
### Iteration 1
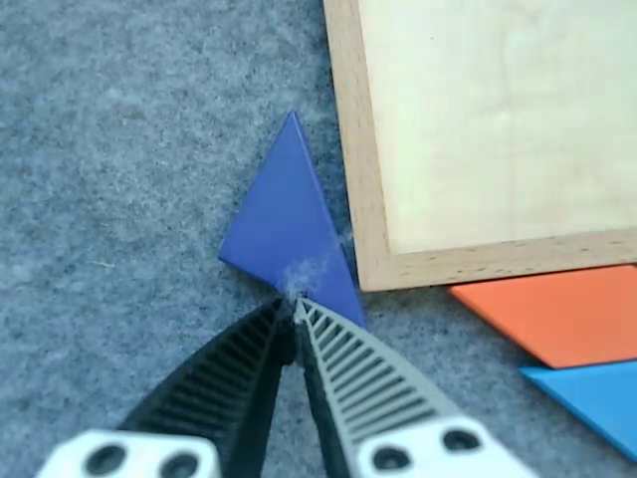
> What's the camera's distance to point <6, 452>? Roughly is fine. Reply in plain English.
Looking through the camera, point <6, 452> is about 0.13 m away.
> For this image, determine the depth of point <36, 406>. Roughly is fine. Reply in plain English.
From the lens, point <36, 406> is about 0.13 m away.
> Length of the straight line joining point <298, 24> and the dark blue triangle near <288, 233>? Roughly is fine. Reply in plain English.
Point <298, 24> and the dark blue triangle near <288, 233> sit about 0.06 m from each other.

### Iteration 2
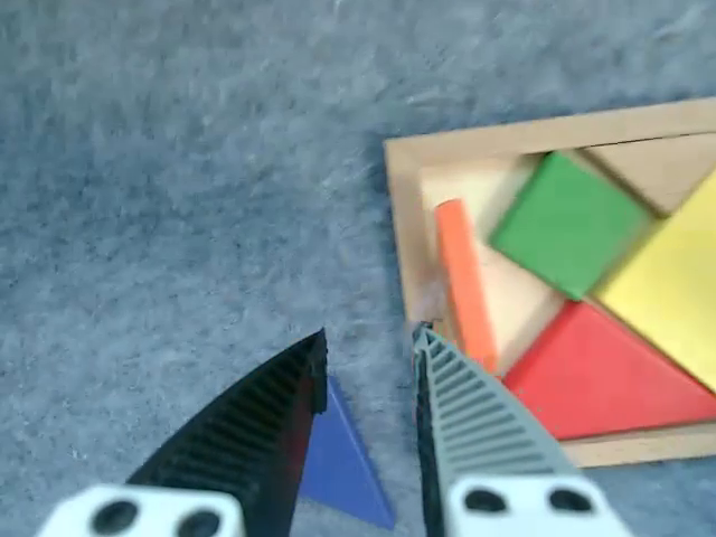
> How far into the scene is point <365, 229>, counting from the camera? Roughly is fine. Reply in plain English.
Point <365, 229> lies at roughly 0.17 m from the camera.

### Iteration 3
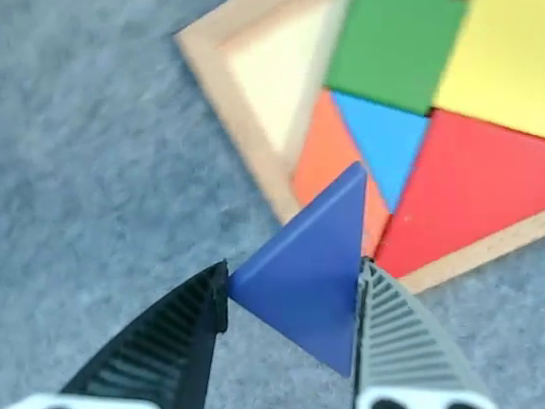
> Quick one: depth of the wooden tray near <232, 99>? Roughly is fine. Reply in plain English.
The camera sees the wooden tray near <232, 99> at a depth of 0.15 m.
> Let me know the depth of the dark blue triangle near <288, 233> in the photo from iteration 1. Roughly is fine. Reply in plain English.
As far as I can tell, the dark blue triangle near <288, 233> in the photo from iteration 1 is 0.12 m from the camera.
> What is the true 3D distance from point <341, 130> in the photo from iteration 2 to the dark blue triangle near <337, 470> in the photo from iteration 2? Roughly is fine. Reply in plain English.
The straight-line distance between point <341, 130> in the photo from iteration 2 and the dark blue triangle near <337, 470> in the photo from iteration 2 is 0.12 m.
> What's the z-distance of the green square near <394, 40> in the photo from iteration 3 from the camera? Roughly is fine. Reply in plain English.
The camera is separated from the green square near <394, 40> in the photo from iteration 3 by 0.14 m.
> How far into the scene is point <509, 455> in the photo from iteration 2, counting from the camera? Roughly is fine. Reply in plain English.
The distance between the lens and point <509, 455> in the photo from iteration 2 is 0.08 m.
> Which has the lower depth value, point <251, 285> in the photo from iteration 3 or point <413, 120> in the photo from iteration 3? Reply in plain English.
Of point <251, 285> in the photo from iteration 3 and point <413, 120> in the photo from iteration 3, the shallower in depth is point <251, 285> in the photo from iteration 3.
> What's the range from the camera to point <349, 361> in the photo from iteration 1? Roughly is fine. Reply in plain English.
Point <349, 361> in the photo from iteration 1 has a depth from the camera of 0.10 m.
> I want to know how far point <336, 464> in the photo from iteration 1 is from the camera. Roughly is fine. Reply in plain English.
Looking through the camera, point <336, 464> in the photo from iteration 1 is about 0.08 m away.
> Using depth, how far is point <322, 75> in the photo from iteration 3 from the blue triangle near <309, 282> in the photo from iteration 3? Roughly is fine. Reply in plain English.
In the real scene, point <322, 75> in the photo from iteration 3 and the blue triangle near <309, 282> in the photo from iteration 3 are separated by 0.07 m, point to point.
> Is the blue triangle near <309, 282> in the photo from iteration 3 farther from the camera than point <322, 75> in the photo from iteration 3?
No
